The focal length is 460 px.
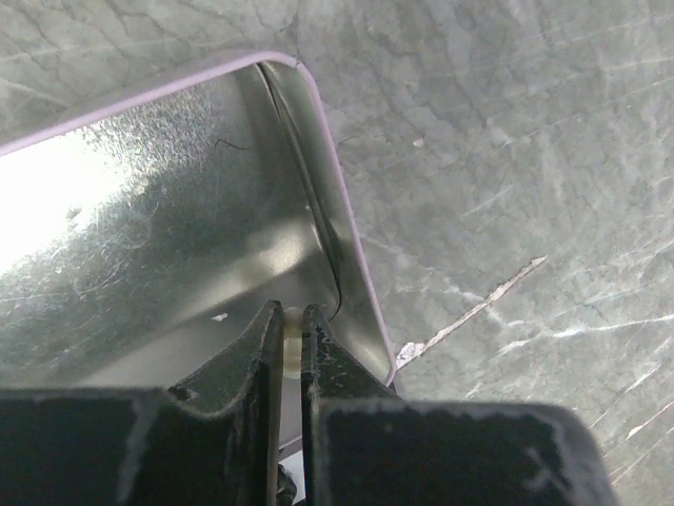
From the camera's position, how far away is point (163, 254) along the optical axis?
15.7 centimetres

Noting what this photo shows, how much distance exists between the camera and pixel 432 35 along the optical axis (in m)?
0.16

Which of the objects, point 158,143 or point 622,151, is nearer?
point 158,143

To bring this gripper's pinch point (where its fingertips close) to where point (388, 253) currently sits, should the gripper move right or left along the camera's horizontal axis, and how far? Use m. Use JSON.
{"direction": "right", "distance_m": 0.035}

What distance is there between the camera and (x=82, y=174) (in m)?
0.14

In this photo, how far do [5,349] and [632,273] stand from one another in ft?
1.02

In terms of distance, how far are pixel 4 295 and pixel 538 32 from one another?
0.22 meters

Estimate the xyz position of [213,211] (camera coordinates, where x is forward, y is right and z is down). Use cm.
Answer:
(15.8, -4.4, -1.5)

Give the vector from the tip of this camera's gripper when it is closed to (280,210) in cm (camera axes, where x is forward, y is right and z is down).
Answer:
(2.0, -0.8, -3.4)

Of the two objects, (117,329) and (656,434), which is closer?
(117,329)

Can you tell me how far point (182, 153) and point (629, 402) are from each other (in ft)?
1.15

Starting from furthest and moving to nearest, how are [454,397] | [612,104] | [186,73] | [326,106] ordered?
[454,397]
[612,104]
[326,106]
[186,73]

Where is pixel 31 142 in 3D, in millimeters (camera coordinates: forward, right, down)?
(128, -90, -32)

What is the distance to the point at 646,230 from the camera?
0.853 feet

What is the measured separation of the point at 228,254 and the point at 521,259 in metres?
0.15

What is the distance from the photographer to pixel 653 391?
343 mm

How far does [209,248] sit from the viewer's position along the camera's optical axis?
0.536 ft

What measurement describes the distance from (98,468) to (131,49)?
0.432 feet

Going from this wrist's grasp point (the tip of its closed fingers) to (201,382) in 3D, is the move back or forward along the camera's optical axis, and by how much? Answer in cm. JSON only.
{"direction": "back", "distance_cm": 6.8}

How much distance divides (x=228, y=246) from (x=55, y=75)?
0.07 meters

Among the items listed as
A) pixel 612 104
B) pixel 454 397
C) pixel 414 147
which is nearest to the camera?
pixel 414 147

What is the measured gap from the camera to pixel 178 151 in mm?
146

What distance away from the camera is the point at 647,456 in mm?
388

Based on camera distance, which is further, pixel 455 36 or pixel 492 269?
pixel 492 269

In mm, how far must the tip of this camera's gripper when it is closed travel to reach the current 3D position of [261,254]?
34

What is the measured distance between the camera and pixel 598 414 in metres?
0.33

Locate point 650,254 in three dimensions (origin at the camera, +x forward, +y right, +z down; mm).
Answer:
(271, 181, 1)
